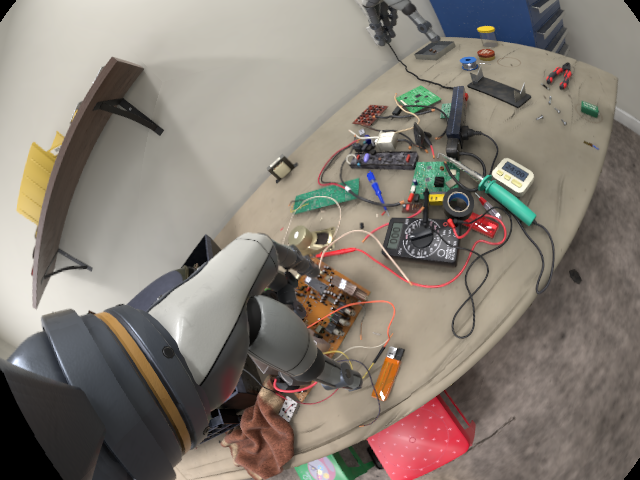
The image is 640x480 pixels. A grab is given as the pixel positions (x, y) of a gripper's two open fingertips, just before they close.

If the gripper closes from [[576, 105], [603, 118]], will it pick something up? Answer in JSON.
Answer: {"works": true}

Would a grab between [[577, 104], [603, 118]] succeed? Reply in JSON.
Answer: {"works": true}

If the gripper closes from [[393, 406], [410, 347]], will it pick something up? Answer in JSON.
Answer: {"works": false, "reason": "slips"}

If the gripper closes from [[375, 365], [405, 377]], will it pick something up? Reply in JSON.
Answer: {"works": true}

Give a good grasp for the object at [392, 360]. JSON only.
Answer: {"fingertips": [[376, 368], [404, 378]]}

